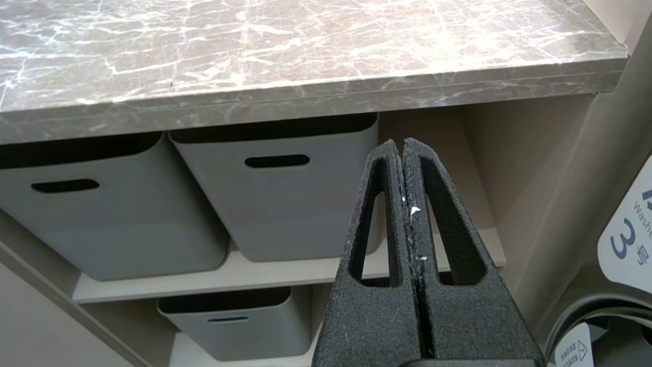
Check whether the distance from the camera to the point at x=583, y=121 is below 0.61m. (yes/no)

yes

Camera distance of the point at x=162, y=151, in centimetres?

53.1cm

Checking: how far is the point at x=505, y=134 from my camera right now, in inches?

24.8in

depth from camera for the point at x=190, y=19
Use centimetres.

45.4cm

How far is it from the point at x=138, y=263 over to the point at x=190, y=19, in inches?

16.6in

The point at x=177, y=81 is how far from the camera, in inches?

15.0in

